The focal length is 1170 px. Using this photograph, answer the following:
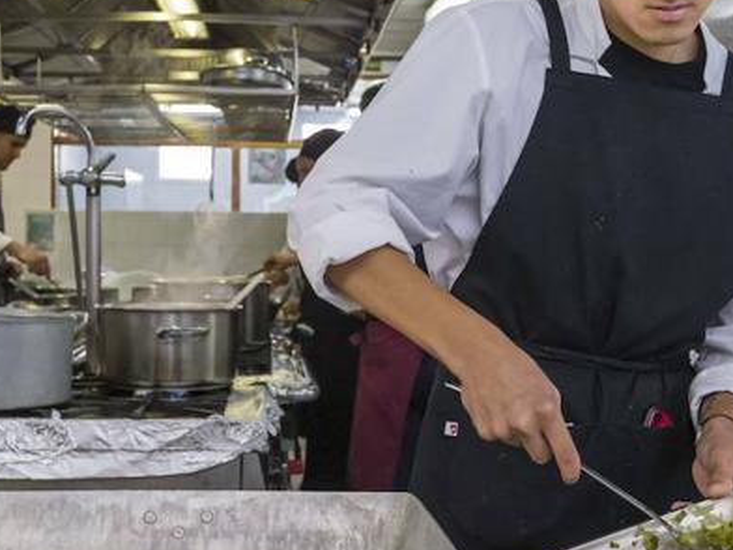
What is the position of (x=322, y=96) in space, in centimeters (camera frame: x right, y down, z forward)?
(-22, -87, 568)

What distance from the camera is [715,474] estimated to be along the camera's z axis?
1357mm

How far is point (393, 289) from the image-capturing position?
1313mm

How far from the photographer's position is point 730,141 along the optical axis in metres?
1.57

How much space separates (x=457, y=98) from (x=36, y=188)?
7490 millimetres

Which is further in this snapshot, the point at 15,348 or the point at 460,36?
the point at 15,348

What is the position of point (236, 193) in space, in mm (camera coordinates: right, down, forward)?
(-1237, -769, 11017)

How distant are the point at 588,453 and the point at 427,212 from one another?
1.19ft

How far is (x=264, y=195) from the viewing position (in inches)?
461

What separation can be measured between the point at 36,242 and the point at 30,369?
599 centimetres

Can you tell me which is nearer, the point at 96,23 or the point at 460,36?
the point at 460,36

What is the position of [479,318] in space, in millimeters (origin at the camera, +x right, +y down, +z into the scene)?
(118, 47, 1269)

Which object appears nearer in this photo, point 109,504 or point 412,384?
point 109,504

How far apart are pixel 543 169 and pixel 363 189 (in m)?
0.24

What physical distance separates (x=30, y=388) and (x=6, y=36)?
256cm

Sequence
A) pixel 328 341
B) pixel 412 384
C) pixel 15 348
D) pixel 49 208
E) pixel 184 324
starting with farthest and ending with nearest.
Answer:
pixel 49 208 → pixel 328 341 → pixel 412 384 → pixel 184 324 → pixel 15 348

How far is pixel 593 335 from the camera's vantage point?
60.2 inches

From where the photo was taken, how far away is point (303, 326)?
459 cm

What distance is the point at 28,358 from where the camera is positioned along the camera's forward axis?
7.05 feet

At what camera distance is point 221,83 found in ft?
14.4

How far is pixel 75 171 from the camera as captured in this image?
2.88 meters

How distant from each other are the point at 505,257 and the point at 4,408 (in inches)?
43.6

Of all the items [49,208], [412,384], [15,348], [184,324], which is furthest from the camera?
[49,208]
